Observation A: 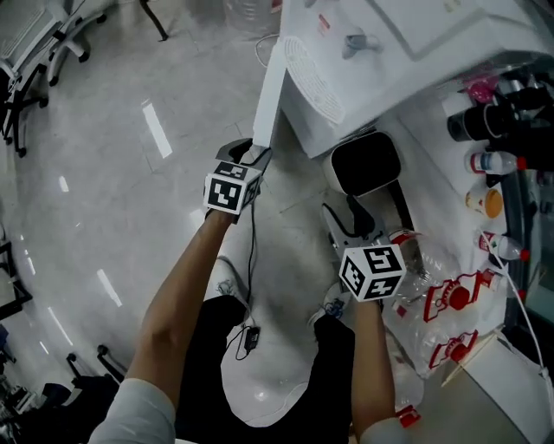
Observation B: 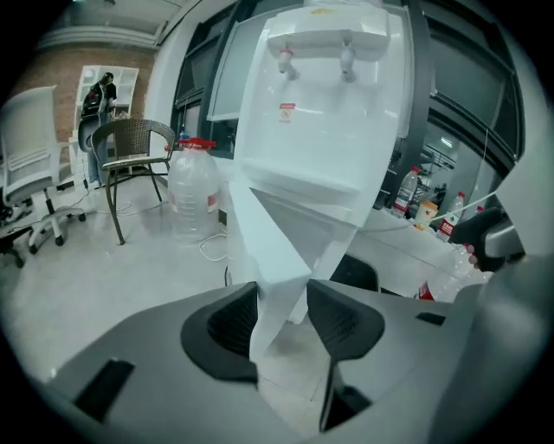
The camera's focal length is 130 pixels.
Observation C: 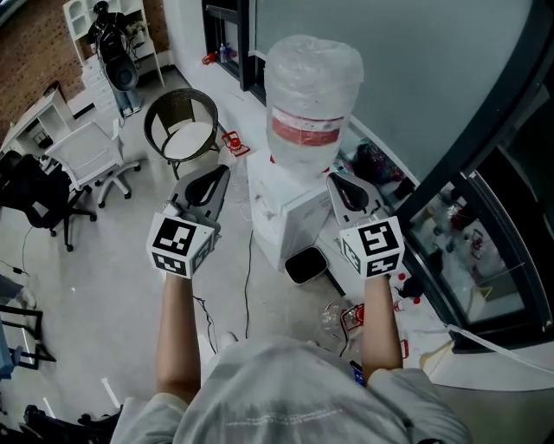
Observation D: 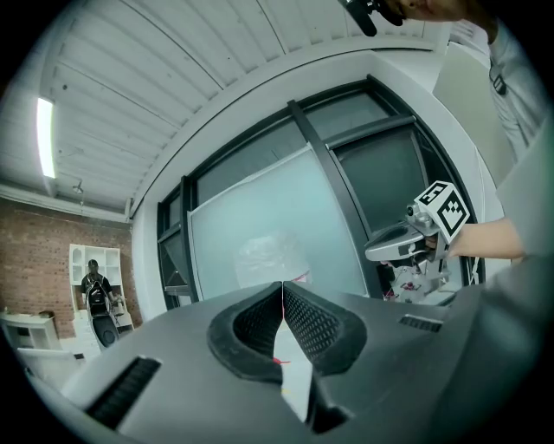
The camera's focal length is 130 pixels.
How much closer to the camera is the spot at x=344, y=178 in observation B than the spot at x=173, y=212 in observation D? 65.2in
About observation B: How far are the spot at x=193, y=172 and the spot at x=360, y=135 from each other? ~24.2in
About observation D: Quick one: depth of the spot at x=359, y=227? ~26.9in
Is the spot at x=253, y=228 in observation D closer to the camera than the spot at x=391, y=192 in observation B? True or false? false
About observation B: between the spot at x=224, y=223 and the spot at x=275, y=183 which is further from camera the spot at x=224, y=223
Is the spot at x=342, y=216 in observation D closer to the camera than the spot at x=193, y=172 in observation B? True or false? false
